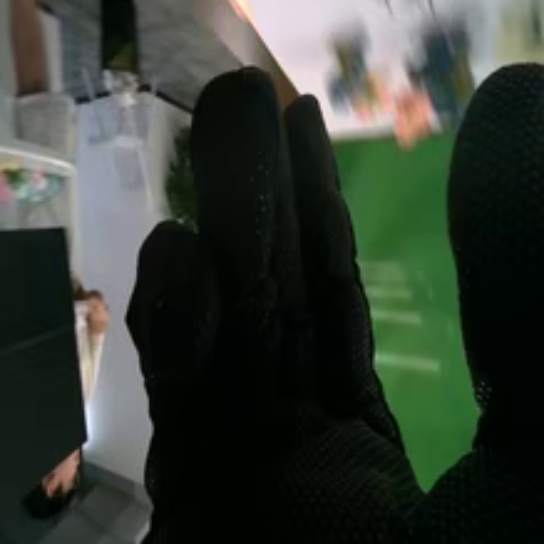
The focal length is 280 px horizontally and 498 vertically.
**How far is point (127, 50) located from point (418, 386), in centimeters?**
~194 centimeters

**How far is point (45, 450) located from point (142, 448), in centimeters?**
~243 centimeters

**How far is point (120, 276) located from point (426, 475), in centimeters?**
~281 centimeters

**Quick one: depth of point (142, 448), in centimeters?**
~295 centimeters

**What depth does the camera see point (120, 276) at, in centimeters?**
~287 centimeters

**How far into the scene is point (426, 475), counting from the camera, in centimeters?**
~131 centimeters

